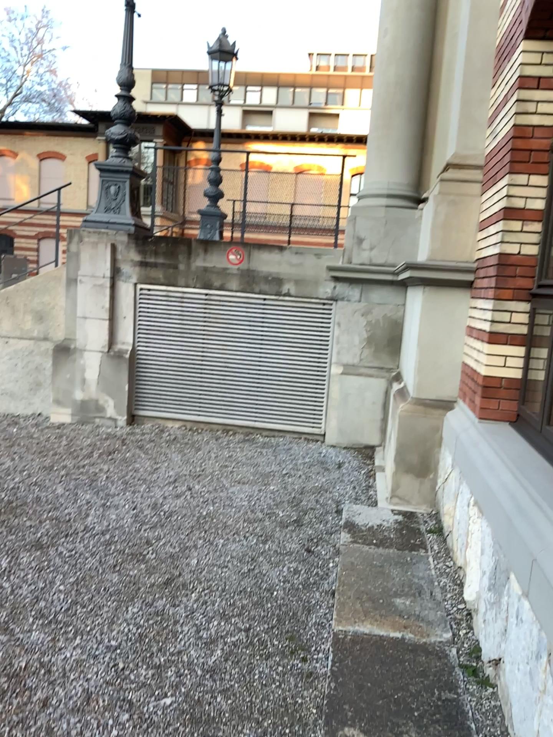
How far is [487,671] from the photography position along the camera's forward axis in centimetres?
271

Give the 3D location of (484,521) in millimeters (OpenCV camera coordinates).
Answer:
(997, 769, 2930)

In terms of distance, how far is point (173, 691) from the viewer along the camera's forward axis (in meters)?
2.53

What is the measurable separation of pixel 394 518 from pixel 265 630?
1.81m

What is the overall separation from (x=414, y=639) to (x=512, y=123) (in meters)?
3.01

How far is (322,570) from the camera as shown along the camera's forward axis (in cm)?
371

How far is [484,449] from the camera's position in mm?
3406

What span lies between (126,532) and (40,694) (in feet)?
5.32

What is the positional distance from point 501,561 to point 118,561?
2.18m

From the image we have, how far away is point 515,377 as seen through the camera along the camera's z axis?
3760 millimetres

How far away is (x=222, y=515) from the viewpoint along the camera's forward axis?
4.50m

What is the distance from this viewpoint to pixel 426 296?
4910 millimetres

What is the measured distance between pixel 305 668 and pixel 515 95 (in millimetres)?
3419

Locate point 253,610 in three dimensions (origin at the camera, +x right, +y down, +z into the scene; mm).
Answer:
(-114, 1302, 3191)

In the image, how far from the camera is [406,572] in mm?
3660

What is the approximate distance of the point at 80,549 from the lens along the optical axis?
3.76 metres

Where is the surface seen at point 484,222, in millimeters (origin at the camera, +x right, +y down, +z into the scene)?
(1330, -886, 3910)

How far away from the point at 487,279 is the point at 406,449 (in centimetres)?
155
